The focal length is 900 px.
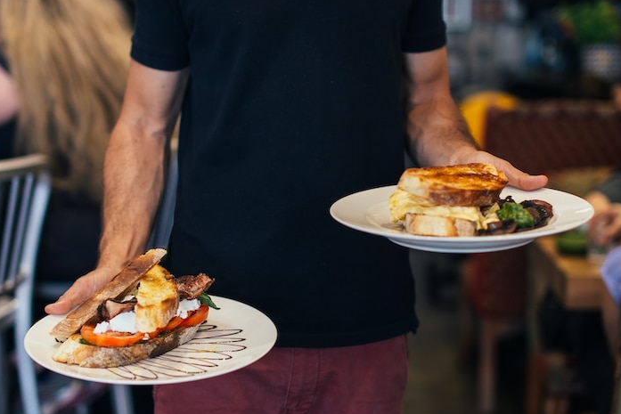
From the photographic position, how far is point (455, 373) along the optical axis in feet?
13.8

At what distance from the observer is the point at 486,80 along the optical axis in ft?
29.7

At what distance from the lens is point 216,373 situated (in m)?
1.06

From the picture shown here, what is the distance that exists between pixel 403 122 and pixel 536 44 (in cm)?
628

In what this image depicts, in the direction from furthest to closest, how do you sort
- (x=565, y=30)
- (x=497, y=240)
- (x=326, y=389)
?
(x=565, y=30) > (x=326, y=389) > (x=497, y=240)

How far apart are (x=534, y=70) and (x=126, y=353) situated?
691 cm

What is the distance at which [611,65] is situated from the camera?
15.9 ft

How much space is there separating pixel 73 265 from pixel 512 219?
1.96m

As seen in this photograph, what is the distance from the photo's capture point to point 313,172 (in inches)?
56.4

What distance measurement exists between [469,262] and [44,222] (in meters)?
2.18

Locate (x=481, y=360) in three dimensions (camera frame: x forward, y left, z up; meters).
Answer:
(3.78, -0.72, -0.64)

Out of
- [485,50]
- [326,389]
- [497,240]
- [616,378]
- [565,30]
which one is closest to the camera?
[497,240]

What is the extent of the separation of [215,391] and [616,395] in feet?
3.14

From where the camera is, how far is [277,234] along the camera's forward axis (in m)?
1.44

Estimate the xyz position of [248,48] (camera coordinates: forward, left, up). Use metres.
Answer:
(1.41, 0.10, 0.25)

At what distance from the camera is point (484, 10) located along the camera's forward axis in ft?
30.3

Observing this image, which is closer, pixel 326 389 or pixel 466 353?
pixel 326 389

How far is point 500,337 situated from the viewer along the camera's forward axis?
4327 mm

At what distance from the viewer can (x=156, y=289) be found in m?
1.21

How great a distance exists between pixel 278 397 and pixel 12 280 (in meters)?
1.31

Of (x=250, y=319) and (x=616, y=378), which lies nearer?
(x=250, y=319)

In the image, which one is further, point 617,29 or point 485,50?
point 485,50

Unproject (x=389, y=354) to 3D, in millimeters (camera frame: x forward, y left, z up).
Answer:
(1552, -137, -256)
